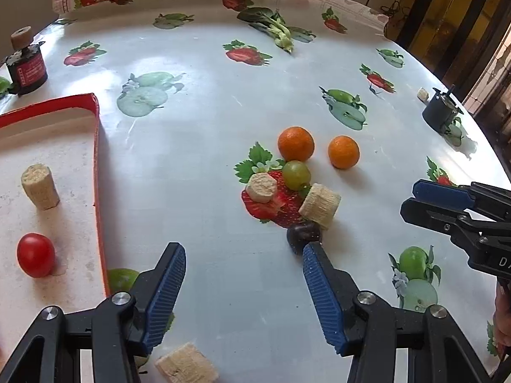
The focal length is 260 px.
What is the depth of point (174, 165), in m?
0.23
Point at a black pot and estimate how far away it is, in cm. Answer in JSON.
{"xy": [440, 112], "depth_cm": 35.1}
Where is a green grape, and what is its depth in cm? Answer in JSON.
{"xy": [295, 174], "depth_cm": 22.3}
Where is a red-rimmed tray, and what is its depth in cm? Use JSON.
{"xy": [74, 175], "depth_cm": 20.1}
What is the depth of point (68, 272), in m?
0.15
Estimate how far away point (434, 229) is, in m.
0.14
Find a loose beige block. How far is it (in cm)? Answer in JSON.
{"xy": [186, 368], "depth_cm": 11.8}
